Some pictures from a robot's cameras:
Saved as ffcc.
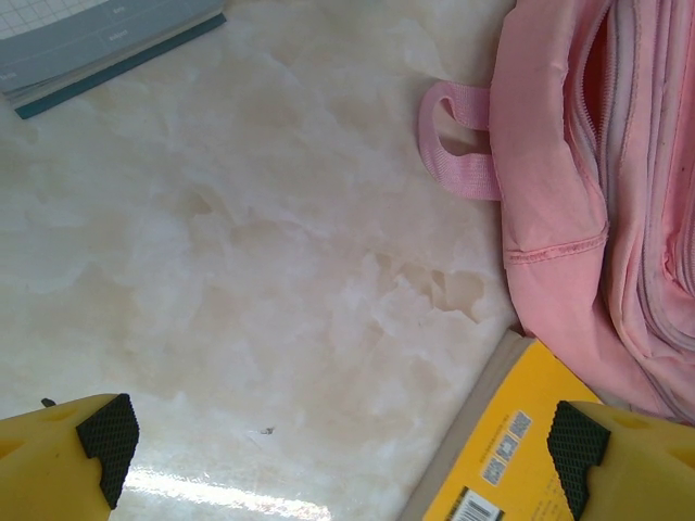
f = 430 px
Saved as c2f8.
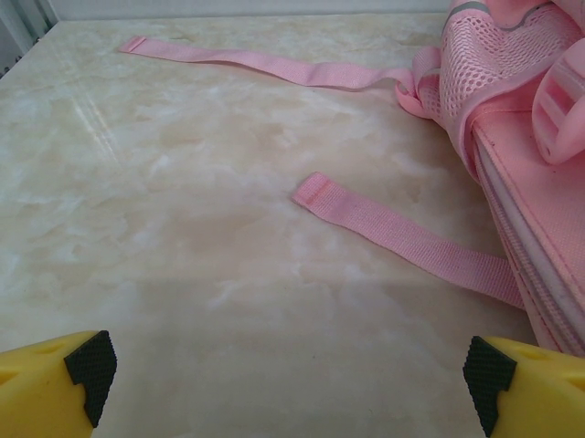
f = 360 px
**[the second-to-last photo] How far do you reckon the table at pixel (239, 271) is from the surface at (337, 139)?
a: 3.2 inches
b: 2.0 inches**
a

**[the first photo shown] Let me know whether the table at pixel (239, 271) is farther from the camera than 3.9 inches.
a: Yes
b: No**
a

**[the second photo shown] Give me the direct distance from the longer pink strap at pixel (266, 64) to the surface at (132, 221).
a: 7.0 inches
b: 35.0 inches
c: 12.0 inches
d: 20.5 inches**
a

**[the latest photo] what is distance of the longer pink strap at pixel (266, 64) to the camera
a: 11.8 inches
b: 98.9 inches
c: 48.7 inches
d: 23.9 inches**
a

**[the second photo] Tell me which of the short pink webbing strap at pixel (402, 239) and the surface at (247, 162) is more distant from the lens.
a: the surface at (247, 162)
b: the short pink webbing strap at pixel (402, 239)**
a

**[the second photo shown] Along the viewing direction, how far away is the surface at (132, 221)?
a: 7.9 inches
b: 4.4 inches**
a

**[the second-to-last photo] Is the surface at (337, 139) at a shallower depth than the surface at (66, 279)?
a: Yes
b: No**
b

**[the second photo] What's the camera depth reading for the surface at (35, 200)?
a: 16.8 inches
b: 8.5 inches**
b

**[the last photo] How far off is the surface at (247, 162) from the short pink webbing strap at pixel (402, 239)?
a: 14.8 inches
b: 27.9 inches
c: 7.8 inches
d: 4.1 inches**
d

